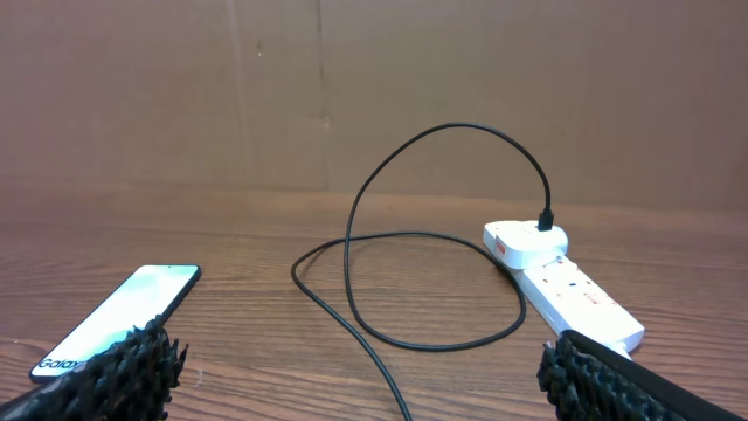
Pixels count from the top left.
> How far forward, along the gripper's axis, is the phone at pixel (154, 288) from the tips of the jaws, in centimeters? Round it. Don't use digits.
twenty-six centimetres
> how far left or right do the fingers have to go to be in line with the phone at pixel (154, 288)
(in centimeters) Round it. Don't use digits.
left twenty-three centimetres
